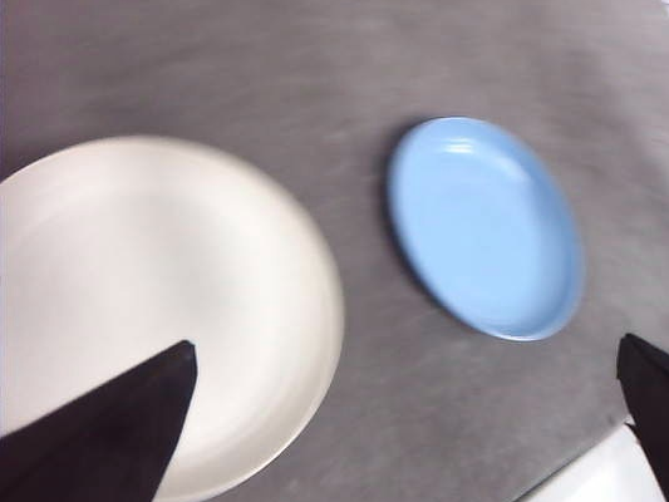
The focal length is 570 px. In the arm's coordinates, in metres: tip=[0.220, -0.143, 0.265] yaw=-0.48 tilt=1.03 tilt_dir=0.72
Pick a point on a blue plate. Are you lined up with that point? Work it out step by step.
Blue plate: pixel (485, 226)
Going straight down, the gripper lands at: (176, 485)
Gap right in the image: about 0.214 m
Gap up in the image: about 0.221 m
Image right, in the arm's axes = (cos(yaw), sin(yaw)) = (cos(-0.48), sin(-0.48)) = (0.887, -0.462)
Image up, in the arm's axes = (-sin(yaw), cos(yaw)) = (0.462, 0.887)
Move = gap right * image right + gap up * image up = 0.214 * (0.887, -0.462) + 0.221 * (0.462, 0.887) = (0.292, 0.097) m
Target = tip + move = (0.220, -0.143) + (0.292, 0.097) = (0.512, -0.046) m
Distance to move = sqrt(0.292^2 + 0.097^2) = 0.308 m
Lined up (within 0.02 m)? 0.308 >= 0.02, so no
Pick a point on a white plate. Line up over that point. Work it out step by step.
White plate: pixel (148, 304)
Going straight down, the gripper lands at: (176, 485)
Gap right in the image: about -0.034 m
Gap up in the image: about 0.093 m
Image right, in the arm's axes = (cos(yaw), sin(yaw)) = (cos(-0.48), sin(-0.48)) = (0.887, -0.462)
Image up, in the arm's axes = (-sin(yaw), cos(yaw)) = (0.462, 0.887)
Move = gap right * image right + gap up * image up = -0.034 * (0.887, -0.462) + 0.093 * (0.462, 0.887) = (0.013, 0.098) m
Target = tip + move = (0.220, -0.143) + (0.013, 0.098) = (0.233, -0.045) m
Distance to move = sqrt(0.013^2 + 0.098^2) = 0.099 m
Lined up to begin with (within 0.02 m)? 0.099 >= 0.02, so no
